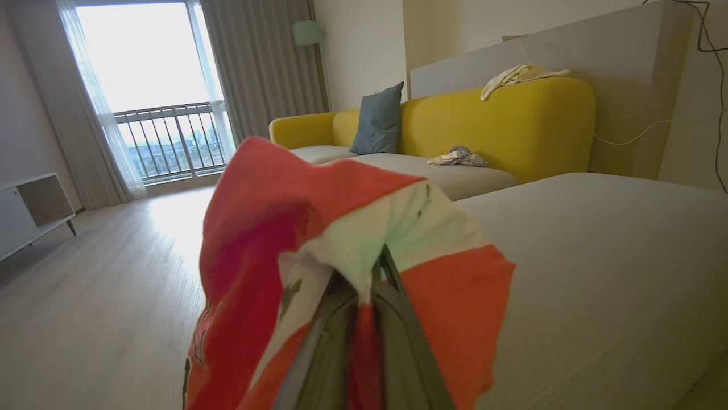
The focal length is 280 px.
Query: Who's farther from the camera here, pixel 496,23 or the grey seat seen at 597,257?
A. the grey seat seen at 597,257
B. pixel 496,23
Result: B
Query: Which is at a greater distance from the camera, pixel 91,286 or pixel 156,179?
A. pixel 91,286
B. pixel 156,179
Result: B
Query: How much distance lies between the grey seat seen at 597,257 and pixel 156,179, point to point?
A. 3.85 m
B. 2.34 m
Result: A
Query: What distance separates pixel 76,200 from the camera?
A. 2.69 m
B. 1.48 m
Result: A
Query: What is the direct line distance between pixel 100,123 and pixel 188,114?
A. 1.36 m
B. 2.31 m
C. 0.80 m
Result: C
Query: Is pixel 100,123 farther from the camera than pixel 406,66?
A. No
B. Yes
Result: B
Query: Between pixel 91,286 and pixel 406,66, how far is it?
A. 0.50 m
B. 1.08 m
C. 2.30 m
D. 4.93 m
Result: C
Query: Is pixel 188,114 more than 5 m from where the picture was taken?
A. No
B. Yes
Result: A
